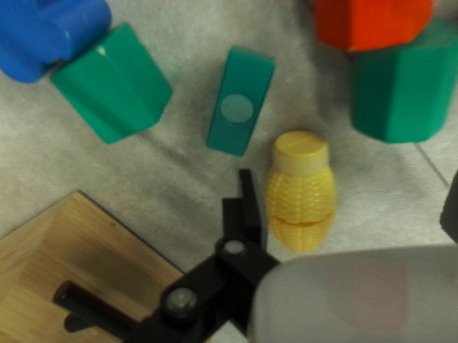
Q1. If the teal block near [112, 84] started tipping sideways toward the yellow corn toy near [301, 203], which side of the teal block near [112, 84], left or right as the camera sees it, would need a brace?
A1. right

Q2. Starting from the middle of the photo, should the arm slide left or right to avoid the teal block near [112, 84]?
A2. right

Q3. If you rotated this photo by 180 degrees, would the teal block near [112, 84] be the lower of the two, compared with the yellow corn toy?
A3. yes

